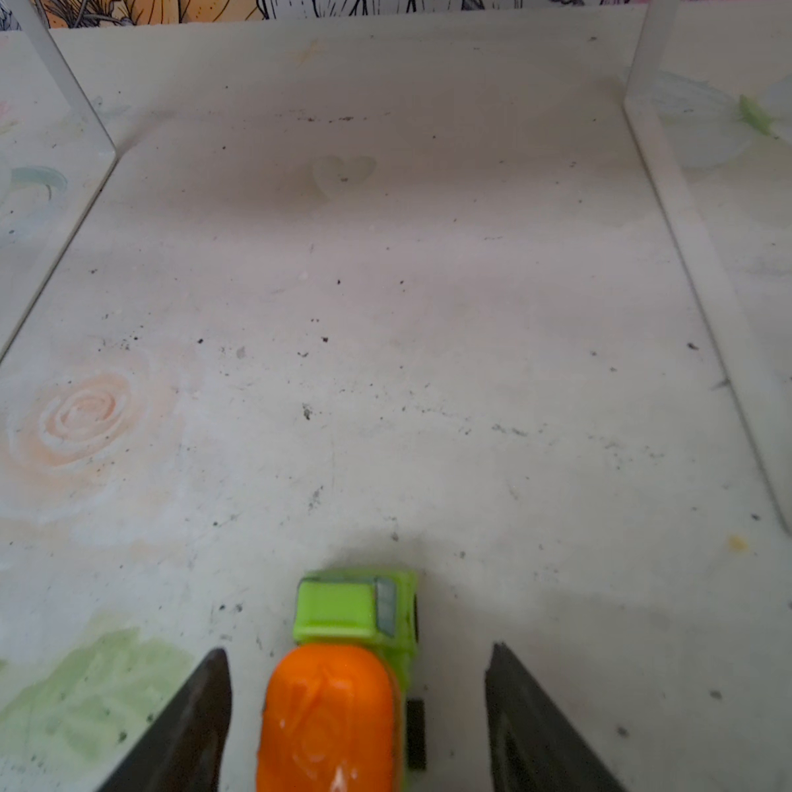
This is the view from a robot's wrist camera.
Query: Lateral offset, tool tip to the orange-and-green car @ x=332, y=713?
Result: Left: 0.4 cm
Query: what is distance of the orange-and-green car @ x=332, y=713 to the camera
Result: About 7.9 cm
